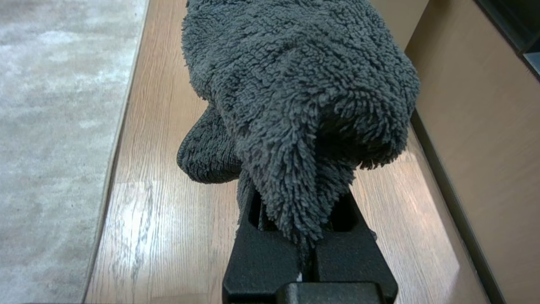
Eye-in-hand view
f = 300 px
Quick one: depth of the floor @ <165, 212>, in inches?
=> About 30.7 inches.
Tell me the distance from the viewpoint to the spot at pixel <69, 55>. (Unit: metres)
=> The spot at pixel <69, 55> sits about 1.070 metres away.
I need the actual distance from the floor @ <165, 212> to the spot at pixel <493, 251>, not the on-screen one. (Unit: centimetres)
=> Just about 78.3 centimetres.
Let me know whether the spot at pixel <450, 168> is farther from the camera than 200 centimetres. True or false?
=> False
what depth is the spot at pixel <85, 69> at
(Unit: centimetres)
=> 103.5 centimetres from the camera.
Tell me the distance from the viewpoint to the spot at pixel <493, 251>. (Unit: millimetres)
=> 674 millimetres from the camera.
